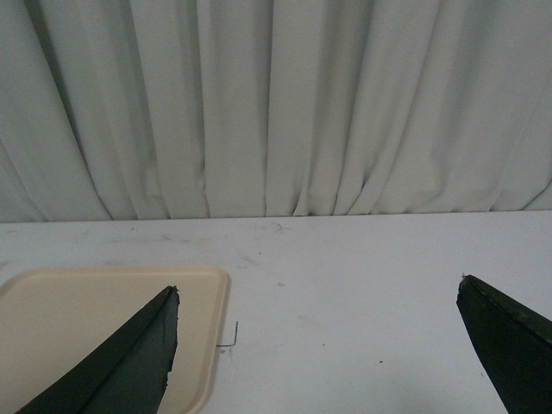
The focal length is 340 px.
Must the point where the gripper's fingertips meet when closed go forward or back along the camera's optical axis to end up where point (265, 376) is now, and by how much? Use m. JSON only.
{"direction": "forward", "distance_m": 0.256}

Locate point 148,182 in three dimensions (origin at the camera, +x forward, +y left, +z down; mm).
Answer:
(571, 213, -48)

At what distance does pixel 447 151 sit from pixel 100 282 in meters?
0.560

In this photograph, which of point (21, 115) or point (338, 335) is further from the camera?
point (21, 115)

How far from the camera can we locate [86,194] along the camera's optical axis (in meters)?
0.580

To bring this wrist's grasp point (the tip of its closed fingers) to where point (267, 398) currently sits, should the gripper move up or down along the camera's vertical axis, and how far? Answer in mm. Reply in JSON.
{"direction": "down", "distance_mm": 162}

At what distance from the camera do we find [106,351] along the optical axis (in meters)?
0.072

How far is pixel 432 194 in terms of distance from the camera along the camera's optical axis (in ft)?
1.962

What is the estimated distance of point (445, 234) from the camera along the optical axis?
578 mm

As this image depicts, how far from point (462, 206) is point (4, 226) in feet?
2.727

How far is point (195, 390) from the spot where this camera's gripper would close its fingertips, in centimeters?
30.0

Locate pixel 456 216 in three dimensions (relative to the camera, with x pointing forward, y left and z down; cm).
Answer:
(62.2, -32.8, 1.1)

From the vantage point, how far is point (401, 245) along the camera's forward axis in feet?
1.814

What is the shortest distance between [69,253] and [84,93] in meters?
0.248

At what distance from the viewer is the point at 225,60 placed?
452 millimetres

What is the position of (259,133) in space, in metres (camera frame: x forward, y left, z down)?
(0.517, 0.026, -0.117)

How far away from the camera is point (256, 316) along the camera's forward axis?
42.6 cm

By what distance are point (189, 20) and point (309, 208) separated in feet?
1.132

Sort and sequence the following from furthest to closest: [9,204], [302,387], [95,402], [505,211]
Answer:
1. [505,211]
2. [9,204]
3. [302,387]
4. [95,402]

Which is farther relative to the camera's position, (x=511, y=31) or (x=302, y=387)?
(x=511, y=31)

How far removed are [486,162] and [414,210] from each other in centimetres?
14.0

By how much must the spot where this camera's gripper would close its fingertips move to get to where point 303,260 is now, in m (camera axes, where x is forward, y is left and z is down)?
(0.421, -0.032, 0.052)

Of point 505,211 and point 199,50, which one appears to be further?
point 505,211

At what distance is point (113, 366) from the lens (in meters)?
0.068

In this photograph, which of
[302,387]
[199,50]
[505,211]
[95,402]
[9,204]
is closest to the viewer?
[95,402]

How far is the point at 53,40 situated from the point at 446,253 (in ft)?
2.092

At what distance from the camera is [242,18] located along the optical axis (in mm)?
429
